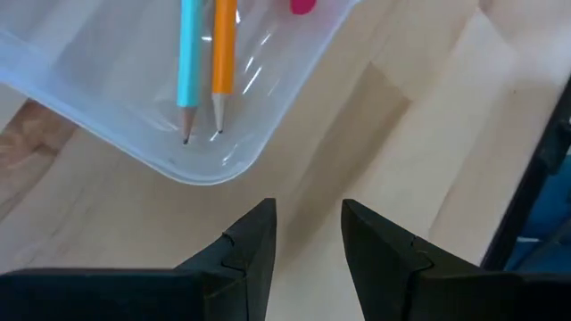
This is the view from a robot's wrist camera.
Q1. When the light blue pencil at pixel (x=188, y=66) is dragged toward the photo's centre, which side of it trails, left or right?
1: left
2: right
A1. 1

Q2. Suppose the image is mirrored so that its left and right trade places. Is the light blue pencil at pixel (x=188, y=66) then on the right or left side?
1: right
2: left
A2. 1

